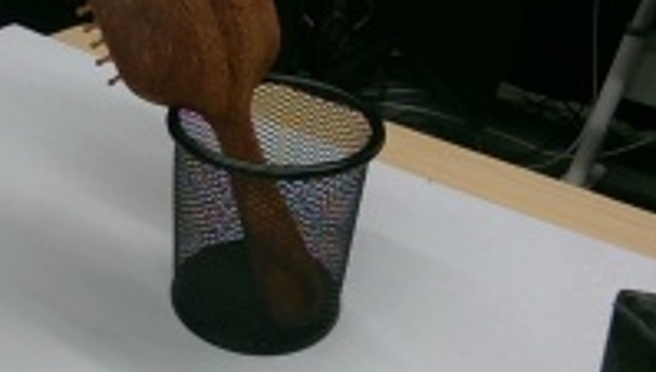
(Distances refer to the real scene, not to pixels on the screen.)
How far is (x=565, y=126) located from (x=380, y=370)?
1.803 metres

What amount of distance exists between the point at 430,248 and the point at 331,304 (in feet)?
0.326

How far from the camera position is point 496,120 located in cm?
203.3

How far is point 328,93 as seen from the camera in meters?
0.332

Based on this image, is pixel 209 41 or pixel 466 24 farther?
pixel 466 24

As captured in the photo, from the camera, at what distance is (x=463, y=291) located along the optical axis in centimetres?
38.0

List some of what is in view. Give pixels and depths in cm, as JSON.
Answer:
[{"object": "cup", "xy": [275, 232], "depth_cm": 28.5}]

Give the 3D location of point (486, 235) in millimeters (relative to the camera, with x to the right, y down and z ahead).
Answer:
(87, 29, 430)

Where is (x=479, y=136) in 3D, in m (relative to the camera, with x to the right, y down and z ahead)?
(0.358, -0.115, 1.884)

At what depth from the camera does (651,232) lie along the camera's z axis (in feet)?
1.606

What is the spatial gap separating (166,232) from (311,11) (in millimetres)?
1734

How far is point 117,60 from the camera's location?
0.285 metres

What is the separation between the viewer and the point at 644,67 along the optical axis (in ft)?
5.395

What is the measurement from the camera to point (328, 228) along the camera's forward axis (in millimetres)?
296

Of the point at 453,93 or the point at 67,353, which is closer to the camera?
the point at 67,353

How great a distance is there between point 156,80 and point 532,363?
20.9cm

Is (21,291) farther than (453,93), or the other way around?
(453,93)

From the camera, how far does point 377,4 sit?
2.144m
